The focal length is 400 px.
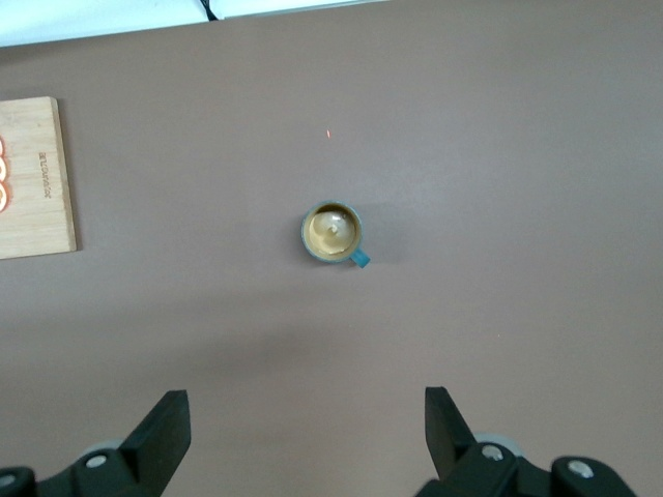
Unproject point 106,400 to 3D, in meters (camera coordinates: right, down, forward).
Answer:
(-0.363, 0.239, 0.632)

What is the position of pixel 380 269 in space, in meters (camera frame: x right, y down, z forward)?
(0.072, 0.030, 0.621)

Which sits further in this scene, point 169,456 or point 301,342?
point 301,342

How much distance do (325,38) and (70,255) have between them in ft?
1.71

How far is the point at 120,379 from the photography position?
2.069 ft

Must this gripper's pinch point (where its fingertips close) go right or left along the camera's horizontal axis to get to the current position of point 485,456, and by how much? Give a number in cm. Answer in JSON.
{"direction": "right", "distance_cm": 5.0}

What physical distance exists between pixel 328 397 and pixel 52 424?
44.5 cm

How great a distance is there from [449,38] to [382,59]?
0.348 ft

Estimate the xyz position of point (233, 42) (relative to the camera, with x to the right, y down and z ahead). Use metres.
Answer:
(-0.154, -0.319, 0.612)

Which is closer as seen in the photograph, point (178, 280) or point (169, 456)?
point (169, 456)

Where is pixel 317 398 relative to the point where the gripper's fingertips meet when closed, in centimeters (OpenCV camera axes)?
(-1.5, 17.3, 46.5)

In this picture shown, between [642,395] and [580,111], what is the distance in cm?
45.5

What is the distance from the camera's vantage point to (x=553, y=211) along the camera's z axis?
0.62 m

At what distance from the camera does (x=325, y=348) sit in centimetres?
62.6

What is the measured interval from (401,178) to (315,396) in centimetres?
36.5

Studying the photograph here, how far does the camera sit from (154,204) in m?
0.62

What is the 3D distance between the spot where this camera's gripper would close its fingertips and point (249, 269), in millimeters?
476

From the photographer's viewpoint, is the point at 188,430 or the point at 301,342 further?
the point at 301,342

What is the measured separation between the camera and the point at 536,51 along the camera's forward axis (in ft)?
1.99

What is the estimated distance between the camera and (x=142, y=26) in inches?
24.12

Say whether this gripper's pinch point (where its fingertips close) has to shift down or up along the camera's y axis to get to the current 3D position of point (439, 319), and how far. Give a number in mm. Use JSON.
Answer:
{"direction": "down", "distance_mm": 48}

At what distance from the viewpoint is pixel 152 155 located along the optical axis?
2.028ft

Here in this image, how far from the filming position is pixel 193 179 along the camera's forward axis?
2.031ft

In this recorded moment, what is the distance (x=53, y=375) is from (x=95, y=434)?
0.380ft

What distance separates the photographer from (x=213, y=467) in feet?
2.08
